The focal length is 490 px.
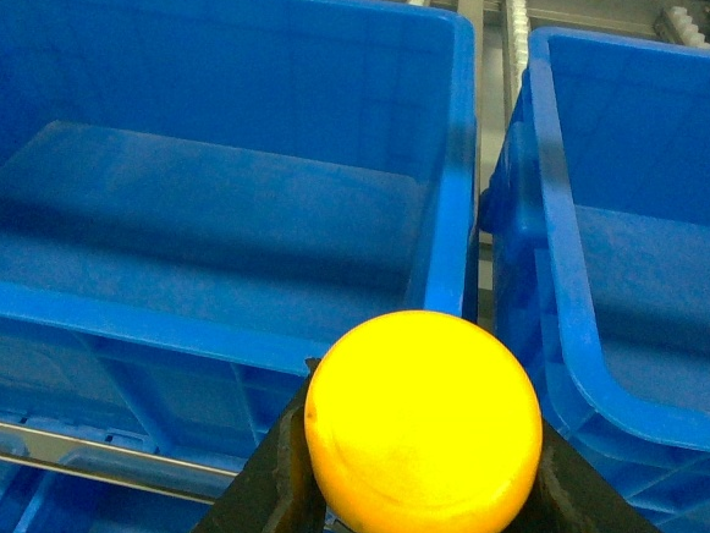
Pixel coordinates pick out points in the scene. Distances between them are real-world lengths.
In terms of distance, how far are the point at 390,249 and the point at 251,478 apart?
36.5 cm

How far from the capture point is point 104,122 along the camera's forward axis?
1.664ft

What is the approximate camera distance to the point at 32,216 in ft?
1.432

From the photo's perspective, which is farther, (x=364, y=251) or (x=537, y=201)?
(x=364, y=251)

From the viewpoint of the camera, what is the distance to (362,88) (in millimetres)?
424

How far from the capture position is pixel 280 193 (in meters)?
0.467

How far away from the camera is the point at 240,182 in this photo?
0.474 m

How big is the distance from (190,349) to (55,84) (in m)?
0.437

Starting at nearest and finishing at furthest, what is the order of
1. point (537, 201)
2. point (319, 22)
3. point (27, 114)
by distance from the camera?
1. point (537, 201)
2. point (319, 22)
3. point (27, 114)

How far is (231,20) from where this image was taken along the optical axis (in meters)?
0.400

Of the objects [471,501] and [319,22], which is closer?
[471,501]

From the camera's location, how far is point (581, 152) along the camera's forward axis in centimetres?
43.3

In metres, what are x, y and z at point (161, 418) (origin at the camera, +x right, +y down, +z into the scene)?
(-0.101, 0.080, 0.256)

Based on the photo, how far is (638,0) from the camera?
891 mm

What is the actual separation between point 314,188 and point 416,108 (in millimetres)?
120

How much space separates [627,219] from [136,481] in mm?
477

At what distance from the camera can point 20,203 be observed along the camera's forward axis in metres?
0.444

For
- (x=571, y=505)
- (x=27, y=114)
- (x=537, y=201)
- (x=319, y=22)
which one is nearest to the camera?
(x=571, y=505)

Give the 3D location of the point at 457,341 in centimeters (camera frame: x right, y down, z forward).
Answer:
(1.7, 1.2, 7.9)

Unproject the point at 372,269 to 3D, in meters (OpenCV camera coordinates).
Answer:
(0.014, 0.003, 0.414)

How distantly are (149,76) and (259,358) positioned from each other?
38.2cm

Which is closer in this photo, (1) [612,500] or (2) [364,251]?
(1) [612,500]

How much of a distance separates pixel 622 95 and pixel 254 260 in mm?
328
